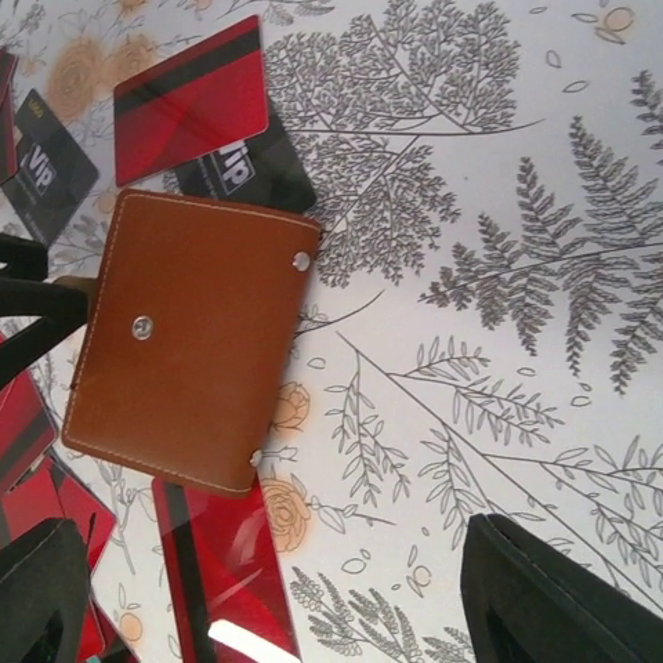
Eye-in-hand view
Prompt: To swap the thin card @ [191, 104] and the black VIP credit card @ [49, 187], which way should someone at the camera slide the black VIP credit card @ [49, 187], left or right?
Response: right

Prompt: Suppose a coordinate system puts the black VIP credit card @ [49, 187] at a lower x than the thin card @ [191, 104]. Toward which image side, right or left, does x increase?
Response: right

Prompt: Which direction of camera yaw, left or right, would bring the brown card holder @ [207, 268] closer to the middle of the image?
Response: left

